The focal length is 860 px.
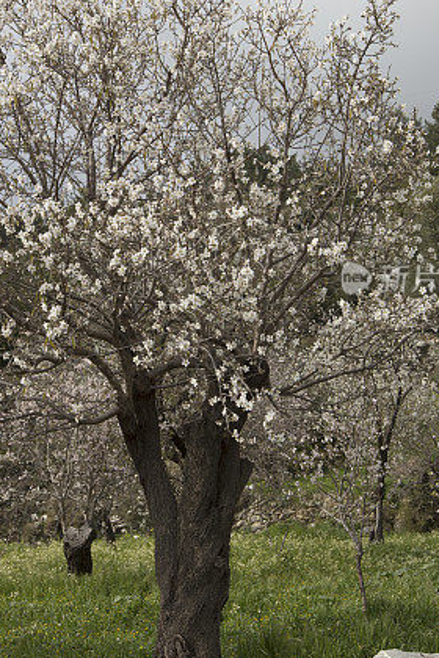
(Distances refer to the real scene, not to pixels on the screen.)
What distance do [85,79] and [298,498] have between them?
19.0 metres

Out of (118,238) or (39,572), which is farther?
(39,572)

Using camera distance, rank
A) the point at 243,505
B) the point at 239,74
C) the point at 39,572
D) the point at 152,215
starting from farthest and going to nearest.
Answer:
1. the point at 243,505
2. the point at 39,572
3. the point at 239,74
4. the point at 152,215

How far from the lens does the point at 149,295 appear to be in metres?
8.37

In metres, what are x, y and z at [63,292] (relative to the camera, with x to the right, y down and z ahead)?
(-1.48, -0.35, 8.06)

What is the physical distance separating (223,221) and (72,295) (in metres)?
1.66

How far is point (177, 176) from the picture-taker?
8.89 meters

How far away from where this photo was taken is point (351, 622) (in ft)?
37.7

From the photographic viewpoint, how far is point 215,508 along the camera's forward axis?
9.38 meters

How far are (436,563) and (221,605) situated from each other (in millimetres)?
9401

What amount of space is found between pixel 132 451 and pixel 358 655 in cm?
321

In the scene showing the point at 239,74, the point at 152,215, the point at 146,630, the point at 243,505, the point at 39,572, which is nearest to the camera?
the point at 152,215

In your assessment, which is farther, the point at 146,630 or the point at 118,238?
the point at 146,630

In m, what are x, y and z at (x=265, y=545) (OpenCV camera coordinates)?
(1.05, 5.02, 20.41)

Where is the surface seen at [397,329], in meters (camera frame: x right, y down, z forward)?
(2.00, 0.00, 9.86)

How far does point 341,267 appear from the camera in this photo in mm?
9412

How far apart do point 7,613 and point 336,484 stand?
5.56m

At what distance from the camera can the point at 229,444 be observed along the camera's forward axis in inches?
374

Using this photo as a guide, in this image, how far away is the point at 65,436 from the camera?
18043 millimetres

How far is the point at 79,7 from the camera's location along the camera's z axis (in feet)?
30.0

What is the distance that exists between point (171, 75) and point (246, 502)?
17809 millimetres

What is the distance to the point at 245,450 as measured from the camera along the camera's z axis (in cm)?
1209

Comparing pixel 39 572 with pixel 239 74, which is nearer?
pixel 239 74
